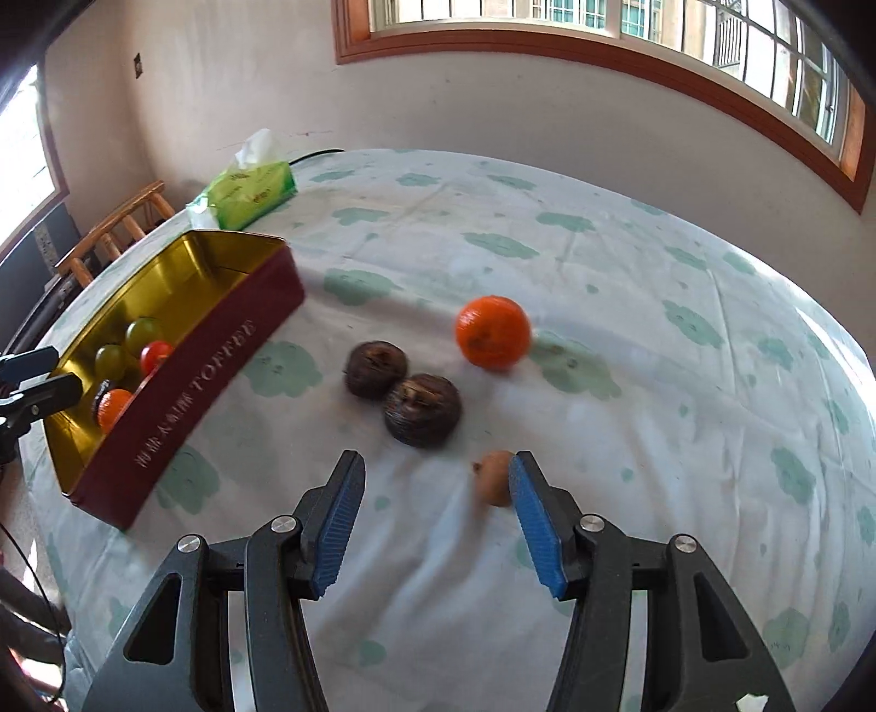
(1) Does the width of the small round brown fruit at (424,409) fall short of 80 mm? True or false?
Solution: True.
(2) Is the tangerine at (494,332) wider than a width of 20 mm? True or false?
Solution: True.
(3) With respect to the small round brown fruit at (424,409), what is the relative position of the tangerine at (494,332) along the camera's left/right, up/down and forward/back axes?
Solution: 36 mm right, then 38 mm up, then 19 mm forward.
